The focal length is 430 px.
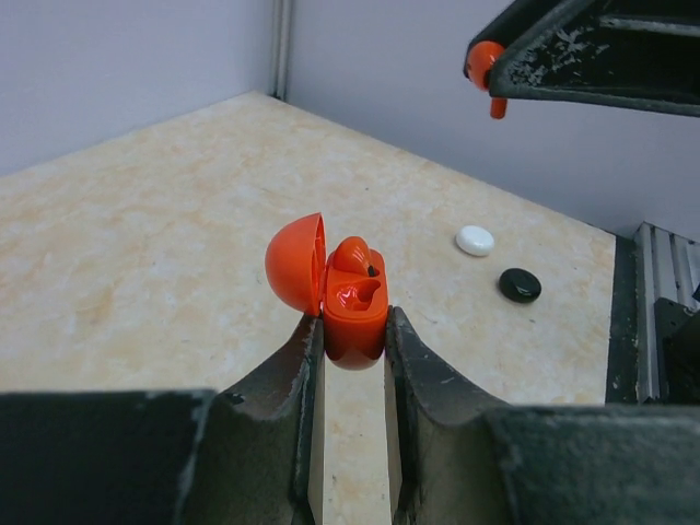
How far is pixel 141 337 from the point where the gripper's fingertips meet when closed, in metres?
0.295

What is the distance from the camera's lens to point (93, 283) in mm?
406

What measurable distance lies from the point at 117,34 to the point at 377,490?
24.52 inches

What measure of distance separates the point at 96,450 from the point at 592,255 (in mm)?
675

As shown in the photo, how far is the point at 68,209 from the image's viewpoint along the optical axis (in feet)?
1.574

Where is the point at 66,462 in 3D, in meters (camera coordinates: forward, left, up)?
(0.031, 0.021, -0.015)

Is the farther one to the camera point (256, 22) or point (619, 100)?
point (256, 22)

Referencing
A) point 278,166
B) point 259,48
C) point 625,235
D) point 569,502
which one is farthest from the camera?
point 259,48

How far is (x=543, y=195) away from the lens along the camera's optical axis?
75.3 cm

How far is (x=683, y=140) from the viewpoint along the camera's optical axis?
0.621 meters

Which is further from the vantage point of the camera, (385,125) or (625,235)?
(385,125)

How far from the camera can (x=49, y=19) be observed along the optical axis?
1.584 feet

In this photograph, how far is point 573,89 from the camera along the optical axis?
141 millimetres

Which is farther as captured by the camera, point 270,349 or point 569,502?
point 270,349

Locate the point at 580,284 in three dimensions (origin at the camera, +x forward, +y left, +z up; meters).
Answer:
(0.546, -0.289, -0.028)

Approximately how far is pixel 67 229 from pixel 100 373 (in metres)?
0.200

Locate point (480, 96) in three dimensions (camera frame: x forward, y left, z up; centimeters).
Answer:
(72.1, -21.2, 28.2)

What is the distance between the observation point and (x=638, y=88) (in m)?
0.144

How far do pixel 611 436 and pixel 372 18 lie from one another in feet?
2.725

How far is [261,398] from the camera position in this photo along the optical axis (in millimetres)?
78

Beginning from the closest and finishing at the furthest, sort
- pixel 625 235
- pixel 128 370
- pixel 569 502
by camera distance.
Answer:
1. pixel 569 502
2. pixel 128 370
3. pixel 625 235

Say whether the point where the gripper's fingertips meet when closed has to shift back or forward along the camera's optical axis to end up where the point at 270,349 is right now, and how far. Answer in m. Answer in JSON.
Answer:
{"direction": "forward", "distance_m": 0.238}

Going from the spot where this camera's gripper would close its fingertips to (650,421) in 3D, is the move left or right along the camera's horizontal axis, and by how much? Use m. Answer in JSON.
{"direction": "right", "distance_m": 0.023}

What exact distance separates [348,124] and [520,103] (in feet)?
1.084

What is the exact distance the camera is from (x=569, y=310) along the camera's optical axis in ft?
1.654

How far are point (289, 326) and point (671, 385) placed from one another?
15.28 inches

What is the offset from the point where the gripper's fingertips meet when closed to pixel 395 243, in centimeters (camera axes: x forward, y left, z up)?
(39.2, -4.9, 4.4)
